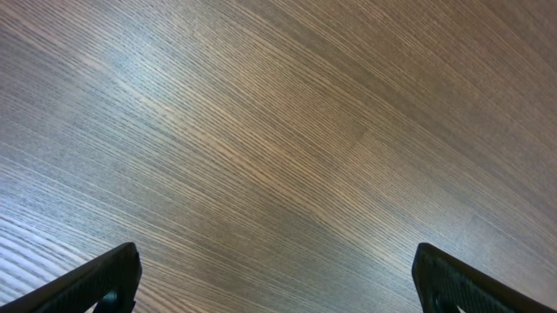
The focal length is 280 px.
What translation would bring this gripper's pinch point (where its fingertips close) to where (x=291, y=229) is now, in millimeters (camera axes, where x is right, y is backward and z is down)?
(13, -165, 33)

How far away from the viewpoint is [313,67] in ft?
0.821

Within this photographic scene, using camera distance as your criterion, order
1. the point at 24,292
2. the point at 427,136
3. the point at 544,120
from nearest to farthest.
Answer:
the point at 24,292 < the point at 427,136 < the point at 544,120

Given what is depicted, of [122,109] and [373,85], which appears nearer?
[122,109]

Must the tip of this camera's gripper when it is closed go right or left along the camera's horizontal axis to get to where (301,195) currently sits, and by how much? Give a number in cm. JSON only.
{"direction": "right", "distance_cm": 2.1}

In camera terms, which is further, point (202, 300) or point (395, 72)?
point (395, 72)

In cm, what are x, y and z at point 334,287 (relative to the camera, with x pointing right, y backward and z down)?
(5.4, -27.5, 12.7)

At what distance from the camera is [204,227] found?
24.2cm

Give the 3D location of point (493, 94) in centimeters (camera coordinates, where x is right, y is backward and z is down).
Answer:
(22.7, -29.6, -6.7)

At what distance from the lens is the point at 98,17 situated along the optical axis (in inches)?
8.25

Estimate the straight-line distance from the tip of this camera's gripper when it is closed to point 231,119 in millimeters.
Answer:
162

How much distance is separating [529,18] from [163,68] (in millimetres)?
373

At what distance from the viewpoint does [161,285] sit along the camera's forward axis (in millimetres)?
239

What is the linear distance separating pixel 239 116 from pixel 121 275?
171 mm

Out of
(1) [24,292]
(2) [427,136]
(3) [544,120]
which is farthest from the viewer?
(3) [544,120]

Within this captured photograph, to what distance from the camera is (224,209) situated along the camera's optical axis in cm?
24.4

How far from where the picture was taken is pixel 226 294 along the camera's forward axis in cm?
25.2

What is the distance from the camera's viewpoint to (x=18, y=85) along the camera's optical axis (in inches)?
7.97

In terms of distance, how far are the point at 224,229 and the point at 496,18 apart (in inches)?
13.53

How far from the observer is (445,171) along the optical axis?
0.292 meters

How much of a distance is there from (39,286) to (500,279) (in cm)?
45.7

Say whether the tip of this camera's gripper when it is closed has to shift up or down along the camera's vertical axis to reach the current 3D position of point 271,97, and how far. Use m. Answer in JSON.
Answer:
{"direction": "up", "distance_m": 0.085}

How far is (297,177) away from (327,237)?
0.218ft

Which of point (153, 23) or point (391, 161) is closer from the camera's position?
point (153, 23)

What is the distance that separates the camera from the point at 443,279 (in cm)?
7.8

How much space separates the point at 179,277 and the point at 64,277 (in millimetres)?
190

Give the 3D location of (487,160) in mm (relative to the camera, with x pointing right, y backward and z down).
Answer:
(226, -303, 3)
